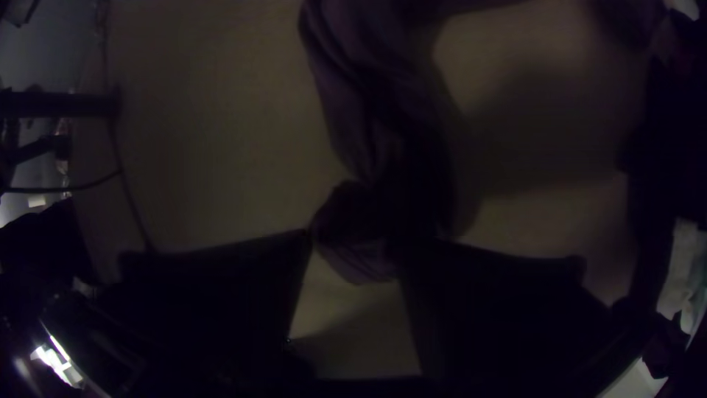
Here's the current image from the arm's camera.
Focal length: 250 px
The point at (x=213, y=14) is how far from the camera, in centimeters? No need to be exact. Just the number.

16

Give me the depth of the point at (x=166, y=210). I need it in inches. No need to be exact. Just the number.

7

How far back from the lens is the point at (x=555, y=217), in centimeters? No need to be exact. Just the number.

12

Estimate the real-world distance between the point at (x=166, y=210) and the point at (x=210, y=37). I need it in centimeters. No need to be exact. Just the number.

16

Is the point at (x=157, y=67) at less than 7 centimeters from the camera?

Nope

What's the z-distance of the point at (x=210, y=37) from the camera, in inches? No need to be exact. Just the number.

6

